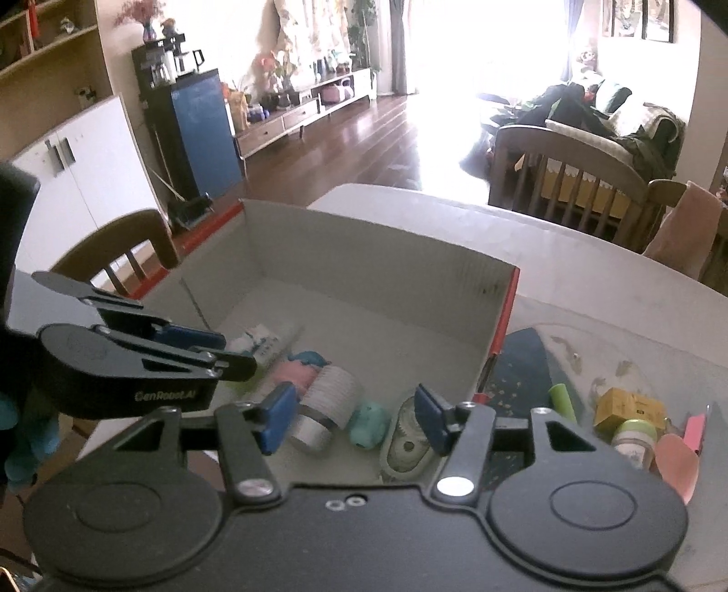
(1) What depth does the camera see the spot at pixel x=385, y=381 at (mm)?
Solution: 293 mm.
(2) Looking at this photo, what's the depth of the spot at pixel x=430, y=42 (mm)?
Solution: 3346 mm.
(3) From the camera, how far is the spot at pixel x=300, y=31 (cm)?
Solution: 235.9 cm.
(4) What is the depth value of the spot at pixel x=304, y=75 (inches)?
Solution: 106.2 in.
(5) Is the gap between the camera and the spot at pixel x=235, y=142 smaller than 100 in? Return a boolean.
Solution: True
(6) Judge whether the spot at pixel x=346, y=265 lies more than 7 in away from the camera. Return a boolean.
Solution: True
